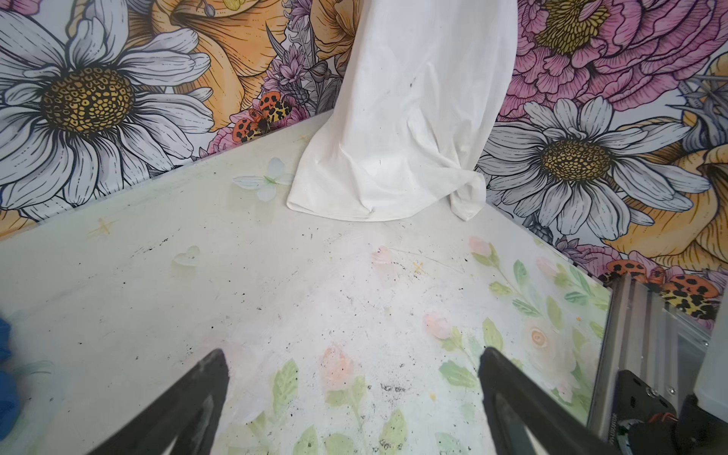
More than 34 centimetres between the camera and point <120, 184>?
Yes

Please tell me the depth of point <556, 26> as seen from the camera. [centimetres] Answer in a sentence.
Measured from the camera, point <556, 26> is 42.3 centimetres away.

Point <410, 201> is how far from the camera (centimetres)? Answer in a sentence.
Point <410, 201> sits 51.8 centimetres from the camera.

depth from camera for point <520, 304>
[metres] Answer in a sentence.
From the viewpoint of this photo, point <520, 304> is 0.425 metres away.

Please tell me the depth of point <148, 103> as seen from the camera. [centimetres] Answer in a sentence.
Relative to the camera, point <148, 103> sits at a depth of 39.9 centimetres.

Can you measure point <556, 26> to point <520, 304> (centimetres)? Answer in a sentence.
The actual distance between point <556, 26> and point <520, 304> is close to 43.6 centimetres.

